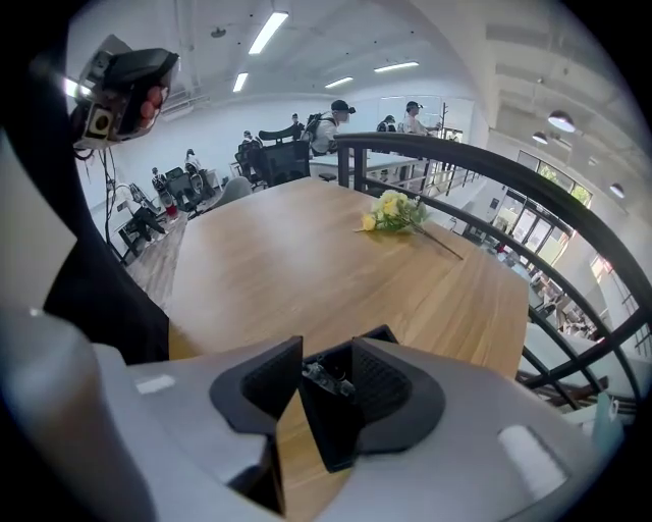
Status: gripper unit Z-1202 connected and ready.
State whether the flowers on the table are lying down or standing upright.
lying down
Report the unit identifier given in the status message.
Z-1202
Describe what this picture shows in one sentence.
A gripper faces a wooden table with a small bunch of yellow and white flowers on it, next to a curved railing in a bright, white-walled room with people and equipment in the background.
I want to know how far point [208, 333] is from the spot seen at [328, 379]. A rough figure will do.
27 cm
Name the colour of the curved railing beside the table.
black
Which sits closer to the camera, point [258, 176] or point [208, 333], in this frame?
point [208, 333]
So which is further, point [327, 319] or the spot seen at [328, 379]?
point [327, 319]
